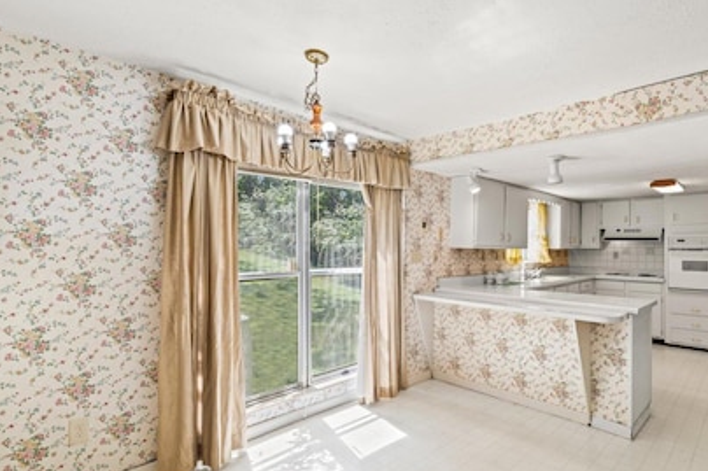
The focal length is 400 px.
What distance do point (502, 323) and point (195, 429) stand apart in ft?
7.72

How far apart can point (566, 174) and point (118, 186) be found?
3.68 m

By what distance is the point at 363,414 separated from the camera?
315 centimetres

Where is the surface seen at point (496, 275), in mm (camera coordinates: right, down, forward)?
(1751, 488, 4533)

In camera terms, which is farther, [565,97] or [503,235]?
[503,235]

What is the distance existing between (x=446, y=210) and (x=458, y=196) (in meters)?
0.19

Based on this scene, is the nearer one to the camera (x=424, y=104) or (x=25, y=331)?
(x=25, y=331)

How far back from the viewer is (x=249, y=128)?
271cm

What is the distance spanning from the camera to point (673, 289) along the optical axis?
4512 millimetres

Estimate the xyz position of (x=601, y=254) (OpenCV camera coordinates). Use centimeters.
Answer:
(399, 31, 578)

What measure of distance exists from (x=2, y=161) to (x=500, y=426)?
3251mm

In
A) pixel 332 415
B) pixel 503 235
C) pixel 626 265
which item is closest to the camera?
pixel 332 415

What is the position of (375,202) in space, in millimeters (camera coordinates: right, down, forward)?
(231, -276, 3405)

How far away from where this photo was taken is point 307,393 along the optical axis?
125 inches

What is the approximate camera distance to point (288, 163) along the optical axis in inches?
112

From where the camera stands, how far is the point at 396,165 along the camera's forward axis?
11.5 feet

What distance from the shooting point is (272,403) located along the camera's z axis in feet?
9.84

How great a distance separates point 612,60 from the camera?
6.24 ft

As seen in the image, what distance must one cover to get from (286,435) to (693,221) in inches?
206

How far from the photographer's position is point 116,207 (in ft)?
7.80

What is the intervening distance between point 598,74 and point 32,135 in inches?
114

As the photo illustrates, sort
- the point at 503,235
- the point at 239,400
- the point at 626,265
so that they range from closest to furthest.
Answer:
1. the point at 239,400
2. the point at 503,235
3. the point at 626,265
